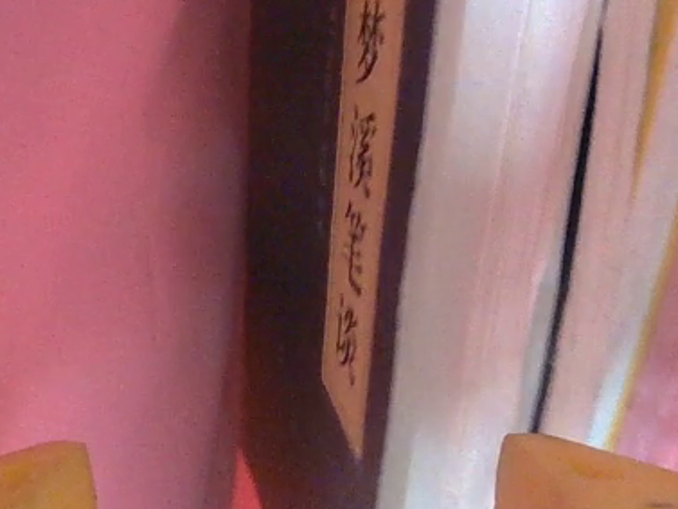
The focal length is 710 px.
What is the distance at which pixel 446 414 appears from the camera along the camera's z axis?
10.0cm

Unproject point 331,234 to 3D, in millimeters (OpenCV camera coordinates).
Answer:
(-1, -3, 112)

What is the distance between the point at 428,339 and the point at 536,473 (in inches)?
0.81

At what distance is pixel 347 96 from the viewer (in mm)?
104

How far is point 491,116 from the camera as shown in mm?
86

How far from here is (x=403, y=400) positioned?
99 millimetres

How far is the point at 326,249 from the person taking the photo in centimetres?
11.4

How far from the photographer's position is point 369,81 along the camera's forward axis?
3.84 inches

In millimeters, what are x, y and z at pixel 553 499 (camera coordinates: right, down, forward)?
(23, 26, 79)

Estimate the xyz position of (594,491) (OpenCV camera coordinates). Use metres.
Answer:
(0.026, 0.024, 0.077)

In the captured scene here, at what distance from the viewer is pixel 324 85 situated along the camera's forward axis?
111 millimetres

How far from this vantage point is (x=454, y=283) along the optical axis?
0.092 meters

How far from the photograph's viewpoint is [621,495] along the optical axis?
7.6cm

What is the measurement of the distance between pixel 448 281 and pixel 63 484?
0.053 m
